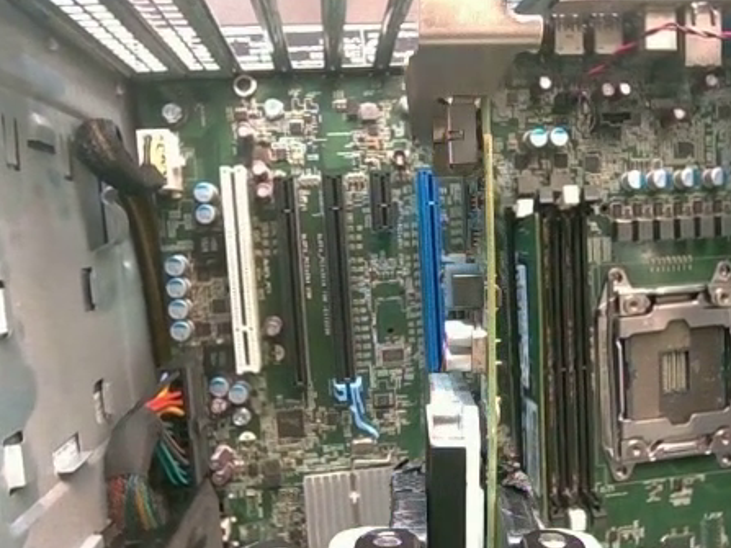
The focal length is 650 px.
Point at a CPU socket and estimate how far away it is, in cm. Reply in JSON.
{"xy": [669, 342], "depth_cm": 30.7}
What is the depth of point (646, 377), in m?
0.307
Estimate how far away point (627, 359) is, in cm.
30.4
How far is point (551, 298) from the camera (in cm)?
29.6
